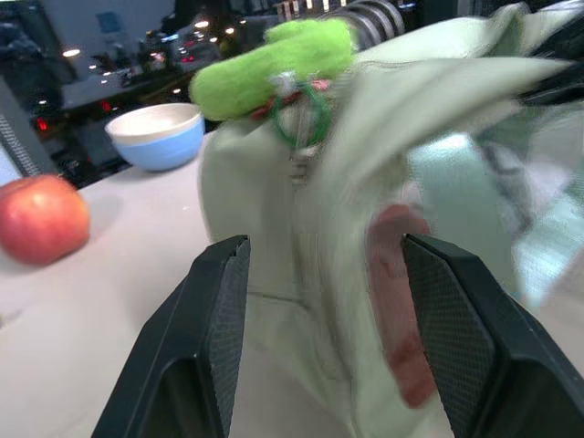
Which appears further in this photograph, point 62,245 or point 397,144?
point 62,245

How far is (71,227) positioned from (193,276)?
1.136 feet

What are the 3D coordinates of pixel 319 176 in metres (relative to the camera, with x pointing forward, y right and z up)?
(0.107, 0.009, 0.013)

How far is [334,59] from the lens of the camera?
0.445 feet

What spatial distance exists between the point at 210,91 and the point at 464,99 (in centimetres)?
9.3

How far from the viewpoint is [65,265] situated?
0.353m

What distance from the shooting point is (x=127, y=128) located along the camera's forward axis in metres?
0.518

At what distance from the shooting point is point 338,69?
5.40 inches

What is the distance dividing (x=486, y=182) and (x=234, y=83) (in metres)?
0.096

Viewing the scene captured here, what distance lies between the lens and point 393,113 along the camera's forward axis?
10.5 cm

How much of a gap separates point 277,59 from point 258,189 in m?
0.049

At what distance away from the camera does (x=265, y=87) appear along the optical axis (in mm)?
135

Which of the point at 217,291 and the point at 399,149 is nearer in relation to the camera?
the point at 217,291

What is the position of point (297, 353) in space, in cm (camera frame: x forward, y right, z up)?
(14.3, 0.3, -5.3)

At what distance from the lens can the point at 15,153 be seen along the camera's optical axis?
628 mm

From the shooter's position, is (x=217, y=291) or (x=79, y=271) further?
(x=79, y=271)

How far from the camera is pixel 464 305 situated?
0.221 ft
